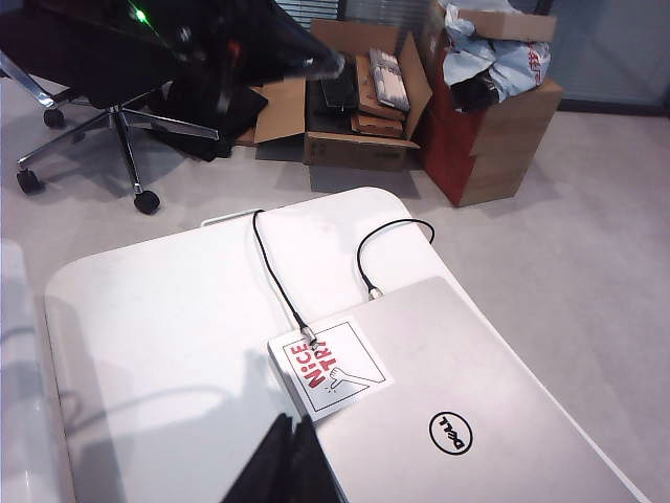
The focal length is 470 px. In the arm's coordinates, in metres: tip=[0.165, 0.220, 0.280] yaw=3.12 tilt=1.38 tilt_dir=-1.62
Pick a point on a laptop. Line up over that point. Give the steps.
Laptop: at (459, 424)
Going straight down, the gripper lands: below the image
Error right in the image ≈ 0.166 m
Error up in the image ≈ 0.175 m
Image right, in the arm's axes = (cos(yaw), sin(yaw)) = (cos(3.12), sin(3.12)) = (-1.000, 0.022)
Image up, in the arm's axes = (-sin(yaw), cos(yaw)) = (-0.022, -1.000)
Move = error right × image right + error up × image up = 0.166 × (-1.000, 0.022) + 0.175 × (-0.022, -1.000) = (-0.170, -0.171) m
Goal = tip + move = (0.165, 0.220) + (-0.170, -0.171) = (-0.005, 0.049) m
Length of the move = √((-0.170)² + (-0.171)²) = 0.241 m
Lined up to begin with (within 0.02 m)? 0.241 ≥ 0.02, so no
